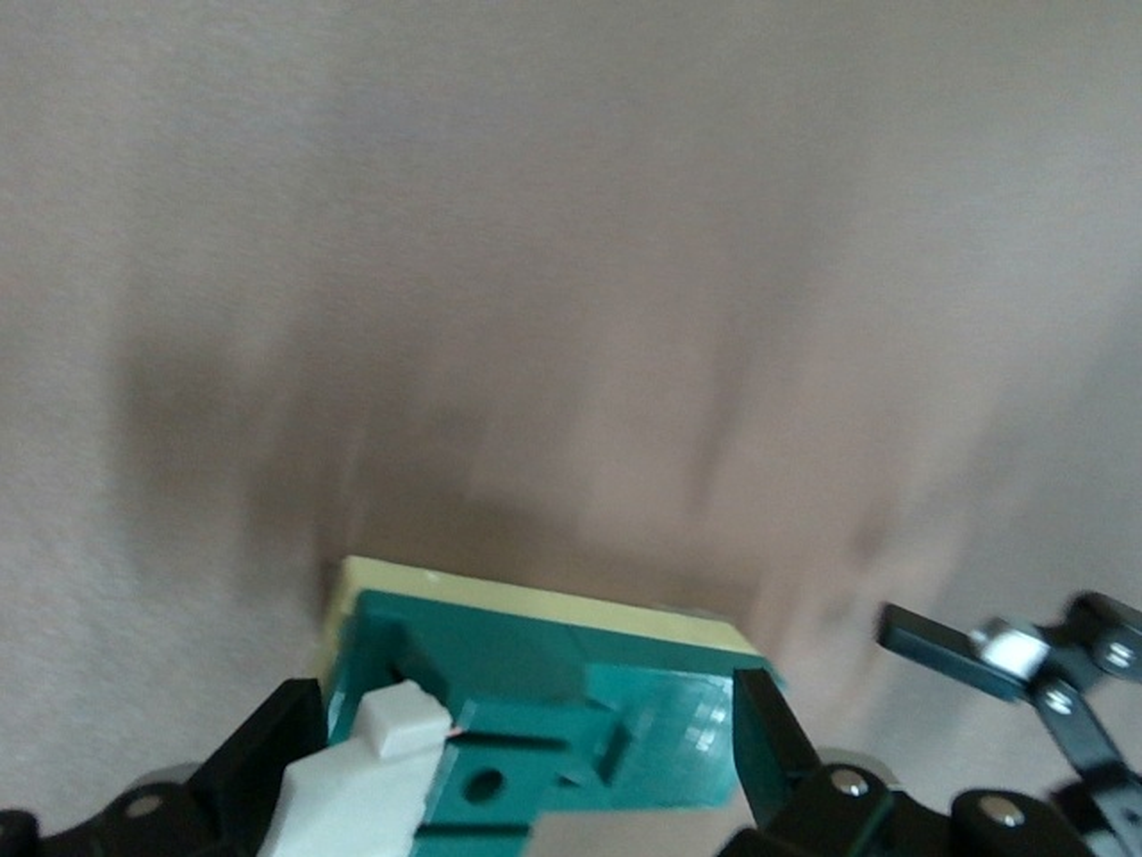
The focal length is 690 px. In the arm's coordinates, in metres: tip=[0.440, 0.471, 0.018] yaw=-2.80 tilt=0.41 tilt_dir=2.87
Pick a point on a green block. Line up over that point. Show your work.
Green block: pixel (573, 690)
Spot straight below the gripper: (529, 682)
Offset right in the picture ≈ 0.005 m
Offset up in the picture ≈ 0.011 m
Picture right, in the arm's axes = (cos(yaw), sin(yaw)) = (cos(-2.80), sin(-2.80)) = (-0.942, -0.335)
Picture up, in the arm's axes = (-sin(yaw), cos(yaw)) = (0.335, -0.942)
Move = offset right × picture right + offset up × picture up = 0.005 × (-0.942, -0.335) + 0.011 × (0.335, -0.942) = (-0.001, -0.012) m
Target = tip + move = (0.440, 0.471) + (-0.001, -0.012) = (0.439, 0.459) m
Length of the move = √((-0.001)² + (-0.012)²) = 0.012 m
Lined up already (within 0.02 m)? 0.012 < 0.02, so yes
